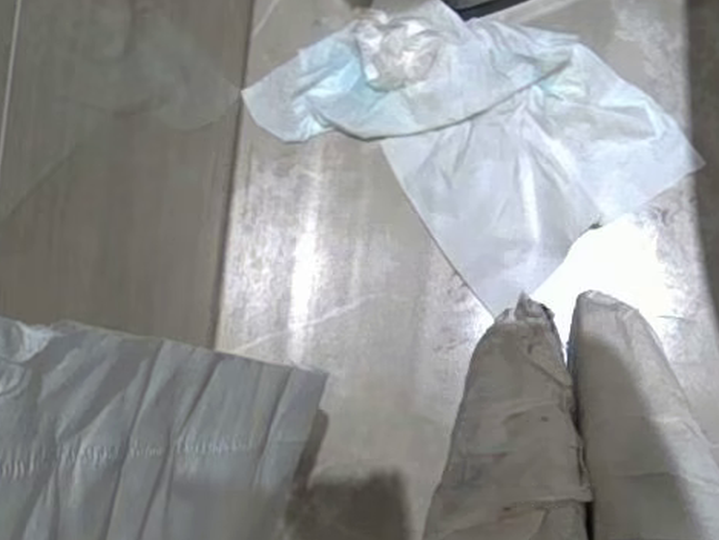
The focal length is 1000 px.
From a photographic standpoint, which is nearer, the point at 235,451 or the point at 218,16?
the point at 235,451

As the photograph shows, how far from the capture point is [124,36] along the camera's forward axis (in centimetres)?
46.6

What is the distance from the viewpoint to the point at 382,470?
1.987 feet

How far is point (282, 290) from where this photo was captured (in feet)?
2.07

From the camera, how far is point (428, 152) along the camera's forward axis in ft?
2.06

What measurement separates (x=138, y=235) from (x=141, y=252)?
10 millimetres

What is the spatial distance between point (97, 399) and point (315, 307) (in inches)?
17.30

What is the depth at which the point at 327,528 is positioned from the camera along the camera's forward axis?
60.4cm

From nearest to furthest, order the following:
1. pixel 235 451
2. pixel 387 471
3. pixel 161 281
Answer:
pixel 235 451 < pixel 161 281 < pixel 387 471

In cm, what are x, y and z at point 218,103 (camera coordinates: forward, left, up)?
(60.8, 8.1, 9.5)

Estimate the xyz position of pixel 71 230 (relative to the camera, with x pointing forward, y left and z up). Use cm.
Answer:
(42.9, 11.8, 1.4)

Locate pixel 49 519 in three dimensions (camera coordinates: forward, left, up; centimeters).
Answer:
(17.7, 5.5, -4.5)

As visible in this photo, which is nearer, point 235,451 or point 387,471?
point 235,451

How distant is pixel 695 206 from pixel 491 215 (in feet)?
0.43

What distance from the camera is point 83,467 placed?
0.19 meters

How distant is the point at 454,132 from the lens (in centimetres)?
62.5

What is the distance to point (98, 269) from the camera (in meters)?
0.46

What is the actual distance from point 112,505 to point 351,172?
447mm

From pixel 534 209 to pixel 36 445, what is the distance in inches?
18.85

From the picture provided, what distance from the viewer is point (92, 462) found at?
191mm

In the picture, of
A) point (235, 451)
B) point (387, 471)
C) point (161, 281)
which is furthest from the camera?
point (387, 471)

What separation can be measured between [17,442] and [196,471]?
0.322 feet

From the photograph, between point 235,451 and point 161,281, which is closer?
point 235,451
